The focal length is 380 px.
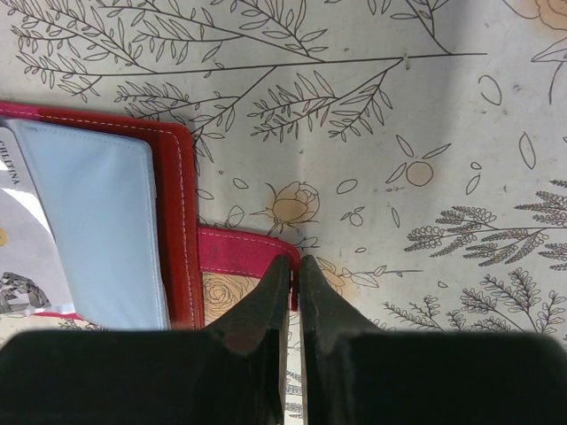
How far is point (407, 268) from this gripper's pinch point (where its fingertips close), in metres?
0.045

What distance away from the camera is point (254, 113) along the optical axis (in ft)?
0.436

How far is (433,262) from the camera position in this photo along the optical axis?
147mm

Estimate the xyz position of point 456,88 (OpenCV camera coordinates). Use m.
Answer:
(0.055, -0.039, 0.118)

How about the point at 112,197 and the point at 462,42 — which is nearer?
the point at 462,42

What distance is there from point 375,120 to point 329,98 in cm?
1.7

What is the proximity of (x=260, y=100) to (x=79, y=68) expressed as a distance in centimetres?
6.5

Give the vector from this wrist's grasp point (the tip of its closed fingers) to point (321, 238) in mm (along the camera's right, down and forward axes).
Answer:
(10, -10, 1)

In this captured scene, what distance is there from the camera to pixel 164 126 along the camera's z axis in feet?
0.452

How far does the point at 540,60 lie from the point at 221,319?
0.117 metres

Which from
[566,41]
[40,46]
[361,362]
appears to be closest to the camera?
[361,362]

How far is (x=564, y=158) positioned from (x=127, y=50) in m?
0.150

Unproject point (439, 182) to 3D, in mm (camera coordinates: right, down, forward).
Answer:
(55, -10, 133)

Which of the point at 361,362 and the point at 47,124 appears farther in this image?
the point at 47,124

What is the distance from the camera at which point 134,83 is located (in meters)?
0.135

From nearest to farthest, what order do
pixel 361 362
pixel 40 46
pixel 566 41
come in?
pixel 361 362, pixel 566 41, pixel 40 46

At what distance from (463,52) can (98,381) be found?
124 mm

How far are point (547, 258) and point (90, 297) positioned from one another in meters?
0.190

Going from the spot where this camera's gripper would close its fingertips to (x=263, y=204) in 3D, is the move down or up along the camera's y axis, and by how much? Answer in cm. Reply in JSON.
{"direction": "up", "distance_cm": 2.3}

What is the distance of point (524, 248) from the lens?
5.43 inches

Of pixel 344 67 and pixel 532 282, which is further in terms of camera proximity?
pixel 532 282

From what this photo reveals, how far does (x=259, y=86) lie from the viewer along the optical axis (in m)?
0.128

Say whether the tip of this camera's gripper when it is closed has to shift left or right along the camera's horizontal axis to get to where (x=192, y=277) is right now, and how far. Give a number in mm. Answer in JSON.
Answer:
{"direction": "left", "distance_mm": 43}

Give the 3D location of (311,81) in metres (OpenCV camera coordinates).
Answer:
(0.009, -0.043, 0.125)

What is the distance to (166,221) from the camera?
15.2 cm

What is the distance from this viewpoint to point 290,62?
0.123 m

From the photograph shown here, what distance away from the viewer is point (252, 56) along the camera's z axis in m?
0.125
